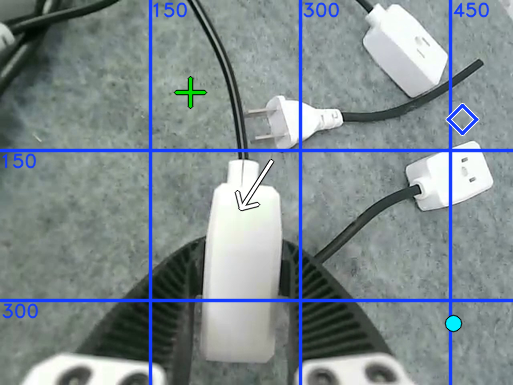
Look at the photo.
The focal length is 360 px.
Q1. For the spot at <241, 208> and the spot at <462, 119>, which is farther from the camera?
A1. spot at <462, 119>

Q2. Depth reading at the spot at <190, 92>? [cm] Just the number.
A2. 15.7

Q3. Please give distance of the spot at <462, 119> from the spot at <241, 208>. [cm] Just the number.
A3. 20.6

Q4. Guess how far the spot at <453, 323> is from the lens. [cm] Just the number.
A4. 20.0

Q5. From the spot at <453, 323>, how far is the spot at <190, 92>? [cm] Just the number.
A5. 18.4

